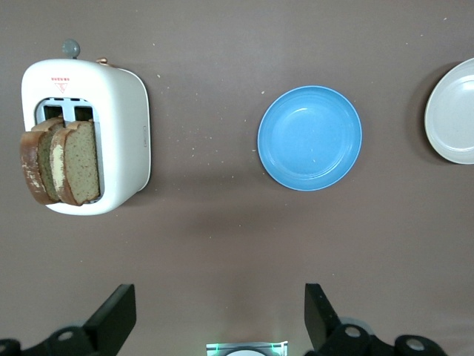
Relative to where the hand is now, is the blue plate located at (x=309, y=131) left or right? right
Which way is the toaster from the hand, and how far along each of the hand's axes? 20.8 centimetres to the left, 16.6 centimetres up, 23.2 centimetres forward
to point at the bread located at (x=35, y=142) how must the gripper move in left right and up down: 23.5 centimetres to the left, 9.2 centimetres up
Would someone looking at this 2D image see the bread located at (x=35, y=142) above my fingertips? yes
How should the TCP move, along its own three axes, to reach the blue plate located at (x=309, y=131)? 14.6 centimetres to the right, 12.3 centimetres up, 40.4 centimetres forward
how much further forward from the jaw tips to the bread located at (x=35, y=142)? 18.5 centimetres
